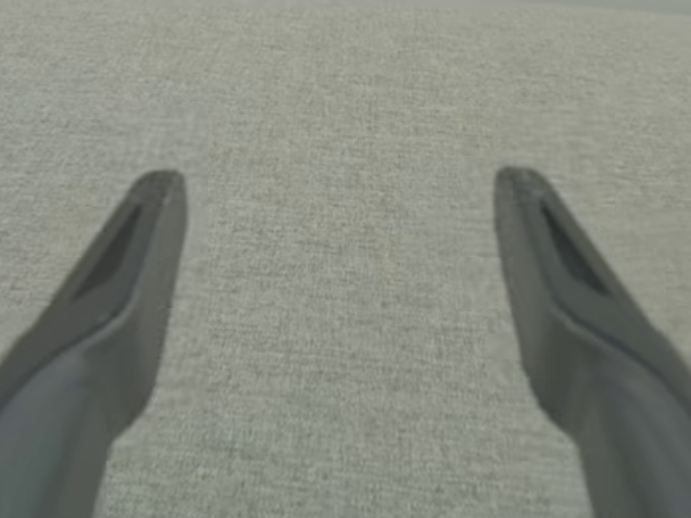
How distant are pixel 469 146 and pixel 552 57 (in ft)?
0.290

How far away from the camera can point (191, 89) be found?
29.2 centimetres

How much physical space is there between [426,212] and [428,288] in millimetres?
33

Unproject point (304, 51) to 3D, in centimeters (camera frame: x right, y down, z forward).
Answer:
(-1.7, -8.8, 31.8)

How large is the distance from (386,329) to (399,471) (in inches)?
1.59

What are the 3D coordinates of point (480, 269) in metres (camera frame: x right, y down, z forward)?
(0.040, 0.002, 0.234)

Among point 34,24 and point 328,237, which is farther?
point 34,24

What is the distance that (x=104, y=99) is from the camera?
11.18 inches

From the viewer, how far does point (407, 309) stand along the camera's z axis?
222 millimetres

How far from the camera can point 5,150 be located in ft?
0.852

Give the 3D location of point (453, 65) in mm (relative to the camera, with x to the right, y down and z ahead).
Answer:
(46, -81, 318)

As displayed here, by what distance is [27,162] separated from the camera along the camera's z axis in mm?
256

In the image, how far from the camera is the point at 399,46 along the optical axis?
1.081 ft

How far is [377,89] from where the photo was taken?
29.9cm

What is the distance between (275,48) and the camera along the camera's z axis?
0.319 metres

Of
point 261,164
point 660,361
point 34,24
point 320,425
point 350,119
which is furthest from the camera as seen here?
point 34,24

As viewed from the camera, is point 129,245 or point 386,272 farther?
point 386,272

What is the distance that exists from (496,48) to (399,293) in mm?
158

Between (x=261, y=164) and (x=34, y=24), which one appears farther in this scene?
(x=34, y=24)

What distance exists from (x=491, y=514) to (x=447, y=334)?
4.9 centimetres

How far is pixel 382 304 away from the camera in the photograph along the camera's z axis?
0.223 m

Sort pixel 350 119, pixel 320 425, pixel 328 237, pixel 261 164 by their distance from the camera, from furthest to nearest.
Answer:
pixel 350 119 → pixel 261 164 → pixel 328 237 → pixel 320 425

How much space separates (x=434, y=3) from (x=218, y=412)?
25.7 cm
